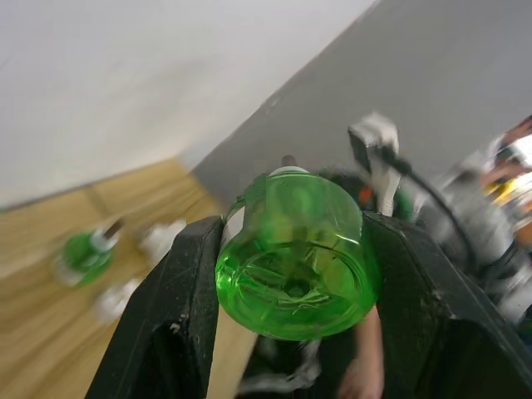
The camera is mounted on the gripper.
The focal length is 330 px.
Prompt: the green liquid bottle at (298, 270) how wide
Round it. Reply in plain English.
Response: Roughly 4 cm.

